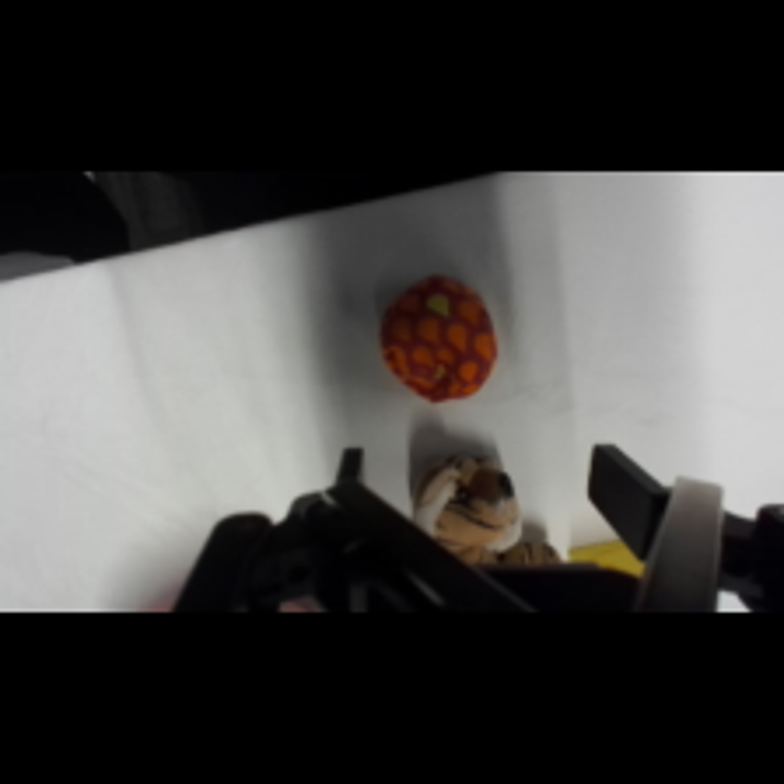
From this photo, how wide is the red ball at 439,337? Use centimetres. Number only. 6.0
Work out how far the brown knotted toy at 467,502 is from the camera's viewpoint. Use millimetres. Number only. 230
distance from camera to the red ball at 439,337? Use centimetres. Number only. 21.8
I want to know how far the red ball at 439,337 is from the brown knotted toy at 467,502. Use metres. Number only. 0.090
